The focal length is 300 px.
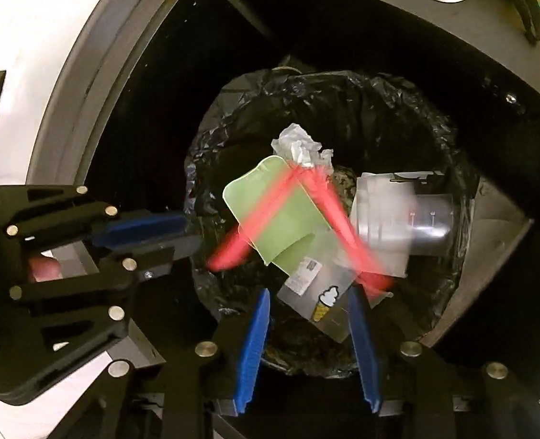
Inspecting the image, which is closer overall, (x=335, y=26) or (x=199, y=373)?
(x=199, y=373)

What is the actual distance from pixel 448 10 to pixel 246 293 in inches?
11.13

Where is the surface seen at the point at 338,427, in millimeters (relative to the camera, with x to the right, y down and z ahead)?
(57, 193, 217)

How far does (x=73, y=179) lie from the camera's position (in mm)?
272

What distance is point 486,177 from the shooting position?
24.6 centimetres

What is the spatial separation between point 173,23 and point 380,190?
235 millimetres

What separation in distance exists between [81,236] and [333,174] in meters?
0.235

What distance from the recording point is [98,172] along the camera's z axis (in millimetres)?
266

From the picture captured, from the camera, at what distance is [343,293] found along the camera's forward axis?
8.12 inches

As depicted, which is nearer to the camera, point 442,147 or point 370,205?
point 442,147

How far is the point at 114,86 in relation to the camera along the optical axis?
0.780 feet

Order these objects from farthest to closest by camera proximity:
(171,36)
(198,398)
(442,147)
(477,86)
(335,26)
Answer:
(171,36), (335,26), (442,147), (477,86), (198,398)

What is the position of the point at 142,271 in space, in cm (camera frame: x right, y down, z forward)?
(-6.4, 2.5, 13.5)

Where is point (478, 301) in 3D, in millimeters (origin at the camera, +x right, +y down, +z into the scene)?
(222, 90, 249)

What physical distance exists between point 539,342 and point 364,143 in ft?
0.761

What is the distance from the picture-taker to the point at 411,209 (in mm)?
188

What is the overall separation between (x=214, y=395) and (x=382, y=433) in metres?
0.268

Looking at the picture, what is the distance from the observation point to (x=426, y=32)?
0.127 meters

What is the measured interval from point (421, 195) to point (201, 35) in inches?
9.90

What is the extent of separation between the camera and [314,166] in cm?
25.1

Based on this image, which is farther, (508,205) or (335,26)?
(508,205)

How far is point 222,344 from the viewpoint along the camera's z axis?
3.32 inches

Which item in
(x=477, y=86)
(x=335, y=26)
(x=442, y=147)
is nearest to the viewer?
(x=477, y=86)
